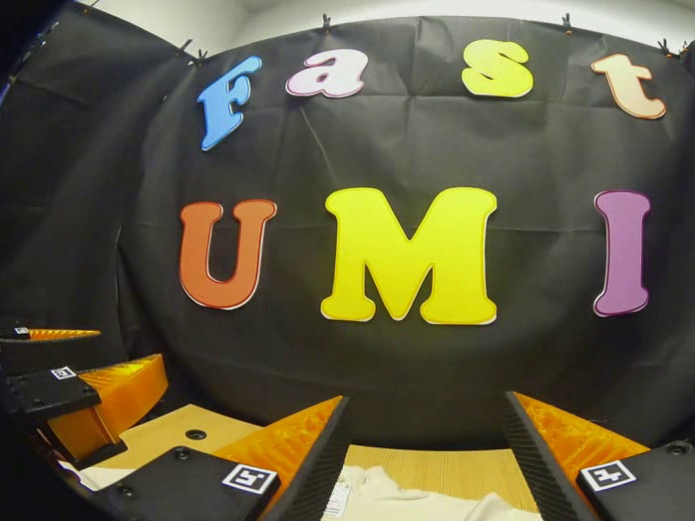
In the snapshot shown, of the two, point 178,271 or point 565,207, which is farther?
point 178,271

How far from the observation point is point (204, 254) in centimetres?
77.1

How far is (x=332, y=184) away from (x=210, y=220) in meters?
0.339

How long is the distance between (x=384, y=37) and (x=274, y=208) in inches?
25.35

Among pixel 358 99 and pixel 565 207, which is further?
pixel 358 99

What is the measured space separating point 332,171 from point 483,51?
57.6cm

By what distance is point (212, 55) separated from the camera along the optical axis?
2.896ft

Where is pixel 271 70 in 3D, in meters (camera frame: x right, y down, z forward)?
(-0.268, -0.622, 0.777)

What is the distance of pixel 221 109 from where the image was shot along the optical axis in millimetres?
797

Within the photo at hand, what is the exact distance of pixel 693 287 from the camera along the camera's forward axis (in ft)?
1.356

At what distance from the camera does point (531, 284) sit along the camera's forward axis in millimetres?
549

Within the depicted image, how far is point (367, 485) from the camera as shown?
0.457 metres

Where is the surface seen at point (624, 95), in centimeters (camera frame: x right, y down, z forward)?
(70.1, -52.4, 50.1)

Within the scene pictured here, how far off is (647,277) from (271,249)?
2.795 ft

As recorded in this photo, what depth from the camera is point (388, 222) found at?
2.104ft

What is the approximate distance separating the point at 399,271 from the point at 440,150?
12.23 inches

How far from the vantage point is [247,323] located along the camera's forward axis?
0.722 metres

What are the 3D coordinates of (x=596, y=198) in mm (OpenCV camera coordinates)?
(521, -154, 519)

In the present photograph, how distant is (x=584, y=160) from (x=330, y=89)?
66.0 cm

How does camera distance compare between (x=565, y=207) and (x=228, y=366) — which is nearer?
(x=565, y=207)

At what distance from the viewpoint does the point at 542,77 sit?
59.5 centimetres
